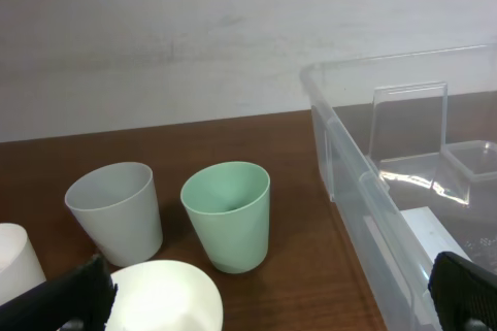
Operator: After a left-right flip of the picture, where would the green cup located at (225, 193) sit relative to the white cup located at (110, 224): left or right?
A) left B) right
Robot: A
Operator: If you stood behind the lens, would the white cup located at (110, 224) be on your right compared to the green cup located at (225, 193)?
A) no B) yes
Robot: A
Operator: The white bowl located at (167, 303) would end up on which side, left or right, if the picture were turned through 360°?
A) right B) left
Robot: B
